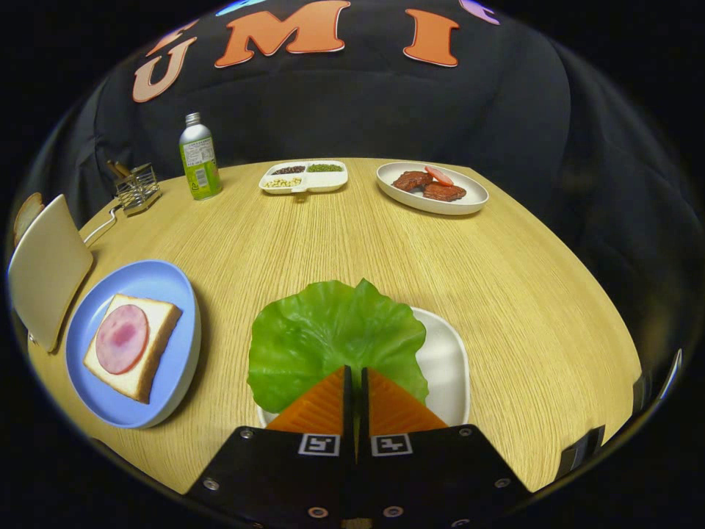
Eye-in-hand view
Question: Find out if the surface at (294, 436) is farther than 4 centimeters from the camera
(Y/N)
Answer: Y

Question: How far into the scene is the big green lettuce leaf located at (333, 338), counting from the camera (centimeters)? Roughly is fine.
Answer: 15 centimeters

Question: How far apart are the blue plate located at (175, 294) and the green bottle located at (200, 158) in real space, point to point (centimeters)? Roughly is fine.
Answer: 29 centimeters

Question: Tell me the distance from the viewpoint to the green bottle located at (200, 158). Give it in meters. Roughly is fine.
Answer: 0.32 meters

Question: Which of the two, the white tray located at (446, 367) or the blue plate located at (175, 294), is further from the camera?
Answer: the blue plate

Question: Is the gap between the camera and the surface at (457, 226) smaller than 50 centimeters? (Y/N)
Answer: Y

